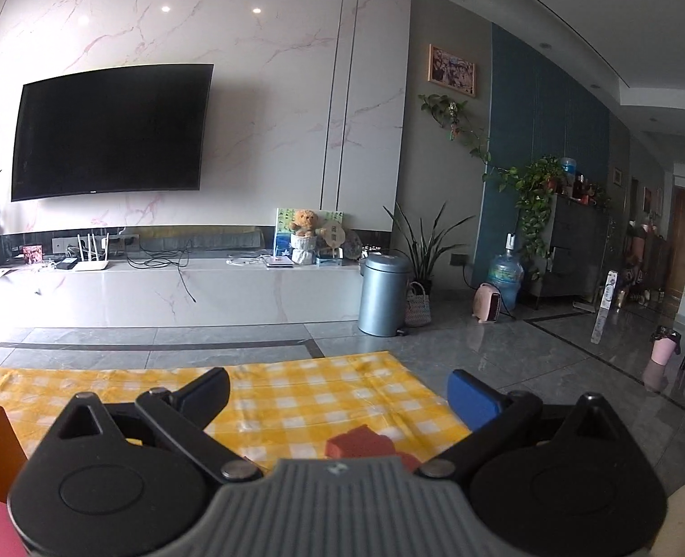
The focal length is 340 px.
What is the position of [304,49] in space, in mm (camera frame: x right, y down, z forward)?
(-216, -1320, 1622)

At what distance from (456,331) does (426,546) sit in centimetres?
196.4

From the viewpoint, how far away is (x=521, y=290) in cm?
253.8

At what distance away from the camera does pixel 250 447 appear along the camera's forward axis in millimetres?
370

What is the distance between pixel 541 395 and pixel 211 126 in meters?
2.07

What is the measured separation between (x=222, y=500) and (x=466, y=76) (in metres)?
2.65

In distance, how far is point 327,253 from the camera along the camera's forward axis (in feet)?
6.20

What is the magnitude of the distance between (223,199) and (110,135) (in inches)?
28.92

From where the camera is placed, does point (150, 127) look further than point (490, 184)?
No

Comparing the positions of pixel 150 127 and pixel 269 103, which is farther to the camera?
pixel 269 103

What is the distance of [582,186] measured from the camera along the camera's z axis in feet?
8.30

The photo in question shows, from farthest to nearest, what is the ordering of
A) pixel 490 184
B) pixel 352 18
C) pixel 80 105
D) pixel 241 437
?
pixel 490 184 > pixel 352 18 > pixel 80 105 > pixel 241 437

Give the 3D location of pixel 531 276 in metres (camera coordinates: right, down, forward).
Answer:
(1.533, -0.026, 2.448)

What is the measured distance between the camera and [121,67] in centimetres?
120.3

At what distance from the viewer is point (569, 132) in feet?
8.28

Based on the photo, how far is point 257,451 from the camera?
36.5 cm

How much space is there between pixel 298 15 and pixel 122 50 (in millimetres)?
1037

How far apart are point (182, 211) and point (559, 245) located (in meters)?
2.71

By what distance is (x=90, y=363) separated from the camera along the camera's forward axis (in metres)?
1.09

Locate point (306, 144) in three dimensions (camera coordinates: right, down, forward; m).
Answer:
(-0.200, -0.752, 1.795)

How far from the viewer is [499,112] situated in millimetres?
2188

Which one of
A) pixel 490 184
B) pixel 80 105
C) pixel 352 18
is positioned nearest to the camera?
pixel 80 105

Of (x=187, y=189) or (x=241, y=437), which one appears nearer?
(x=241, y=437)
